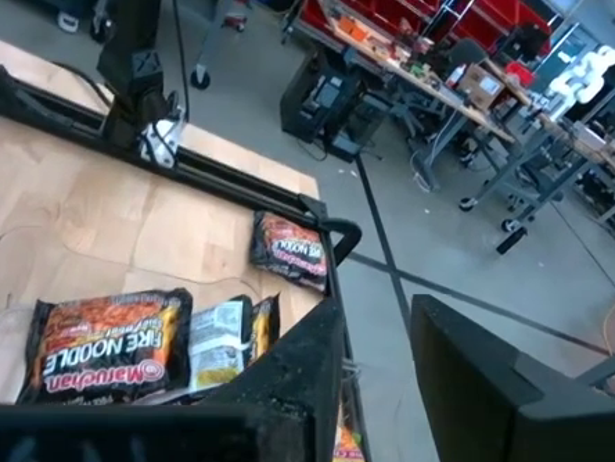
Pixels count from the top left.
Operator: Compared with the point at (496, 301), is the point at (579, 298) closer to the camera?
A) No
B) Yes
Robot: A
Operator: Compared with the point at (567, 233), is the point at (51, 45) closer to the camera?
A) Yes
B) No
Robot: A
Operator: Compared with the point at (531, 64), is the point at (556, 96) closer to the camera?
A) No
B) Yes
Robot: B
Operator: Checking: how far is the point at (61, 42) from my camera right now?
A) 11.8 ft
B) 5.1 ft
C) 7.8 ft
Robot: C
